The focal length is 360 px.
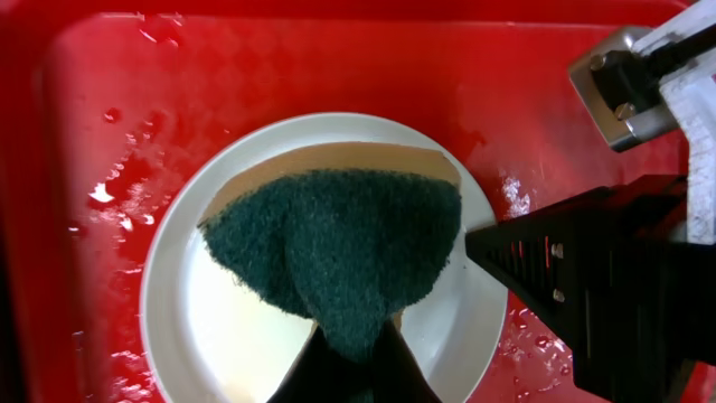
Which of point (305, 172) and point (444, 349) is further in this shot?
point (444, 349)

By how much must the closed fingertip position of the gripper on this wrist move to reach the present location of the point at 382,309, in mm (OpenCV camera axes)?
(6, -11, -20)

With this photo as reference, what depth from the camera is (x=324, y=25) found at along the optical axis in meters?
0.190

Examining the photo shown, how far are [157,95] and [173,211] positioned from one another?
0.188 ft

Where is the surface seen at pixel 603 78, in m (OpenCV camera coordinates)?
(0.086, -0.043, 0.126)

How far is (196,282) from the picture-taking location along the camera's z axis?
18.5 cm

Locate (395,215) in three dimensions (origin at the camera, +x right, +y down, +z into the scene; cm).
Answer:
(0.8, 0.3, 7.5)

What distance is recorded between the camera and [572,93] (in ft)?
0.750

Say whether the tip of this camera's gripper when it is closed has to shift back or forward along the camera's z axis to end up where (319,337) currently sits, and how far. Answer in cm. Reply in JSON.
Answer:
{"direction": "back", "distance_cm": 1.8}

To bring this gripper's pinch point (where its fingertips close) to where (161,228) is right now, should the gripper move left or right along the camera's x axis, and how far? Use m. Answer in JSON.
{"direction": "left", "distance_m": 0.091}

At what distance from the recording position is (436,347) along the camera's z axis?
21.4cm

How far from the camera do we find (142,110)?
6.84 inches

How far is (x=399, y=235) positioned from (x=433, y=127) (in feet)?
0.478

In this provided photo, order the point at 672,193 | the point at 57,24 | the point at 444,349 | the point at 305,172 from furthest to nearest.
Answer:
the point at 444,349
the point at 57,24
the point at 672,193
the point at 305,172

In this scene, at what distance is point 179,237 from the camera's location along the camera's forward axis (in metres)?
0.176

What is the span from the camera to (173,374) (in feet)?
0.578

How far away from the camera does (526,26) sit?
21.7 cm

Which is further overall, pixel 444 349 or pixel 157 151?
pixel 444 349

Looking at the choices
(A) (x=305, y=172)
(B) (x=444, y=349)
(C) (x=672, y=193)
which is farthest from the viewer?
(B) (x=444, y=349)

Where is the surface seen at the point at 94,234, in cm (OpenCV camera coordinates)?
(-12.7, 1.5, 17.3)

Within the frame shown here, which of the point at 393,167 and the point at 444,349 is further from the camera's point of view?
the point at 444,349

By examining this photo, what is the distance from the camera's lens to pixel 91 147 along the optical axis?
0.557 ft

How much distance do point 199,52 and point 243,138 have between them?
5.0 centimetres

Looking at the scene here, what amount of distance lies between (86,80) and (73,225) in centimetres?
6.9

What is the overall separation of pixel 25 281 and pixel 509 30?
0.279m

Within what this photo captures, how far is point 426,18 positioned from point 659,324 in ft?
0.578

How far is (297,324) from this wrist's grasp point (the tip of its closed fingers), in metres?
0.112
